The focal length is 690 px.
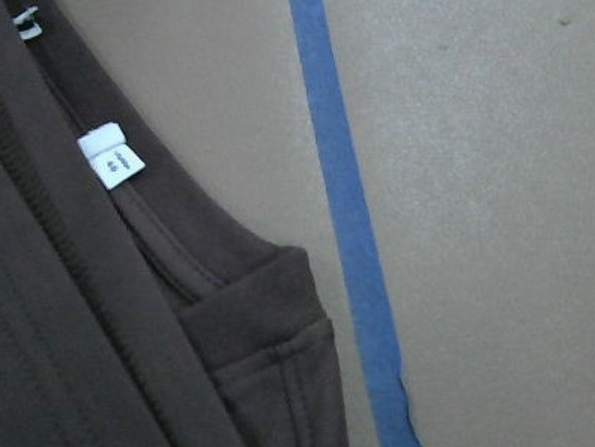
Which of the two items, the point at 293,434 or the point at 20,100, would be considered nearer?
the point at 293,434

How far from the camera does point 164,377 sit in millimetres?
170

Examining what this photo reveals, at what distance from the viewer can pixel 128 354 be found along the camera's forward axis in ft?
0.565

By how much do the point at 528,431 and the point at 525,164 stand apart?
6.9cm

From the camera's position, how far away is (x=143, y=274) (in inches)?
7.05

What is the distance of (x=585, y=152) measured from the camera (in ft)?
0.642

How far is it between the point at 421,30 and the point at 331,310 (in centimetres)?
9.0

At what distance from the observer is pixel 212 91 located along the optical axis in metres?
0.201

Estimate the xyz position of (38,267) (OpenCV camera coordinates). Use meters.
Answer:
(-0.068, 0.012, 0.180)

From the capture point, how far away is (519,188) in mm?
192

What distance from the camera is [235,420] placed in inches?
6.64

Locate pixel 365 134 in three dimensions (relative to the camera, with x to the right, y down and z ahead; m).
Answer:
(0.019, -0.025, 0.197)

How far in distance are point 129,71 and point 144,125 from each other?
0.79 inches

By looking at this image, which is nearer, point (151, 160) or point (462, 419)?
point (462, 419)

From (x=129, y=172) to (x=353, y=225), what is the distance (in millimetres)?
63

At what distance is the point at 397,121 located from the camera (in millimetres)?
198

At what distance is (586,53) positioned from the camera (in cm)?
20.6

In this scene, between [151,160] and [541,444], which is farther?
[151,160]

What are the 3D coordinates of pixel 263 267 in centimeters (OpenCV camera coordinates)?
(-0.9, 1.1, 17.8)

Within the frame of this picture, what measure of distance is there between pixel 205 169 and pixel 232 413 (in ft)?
0.215
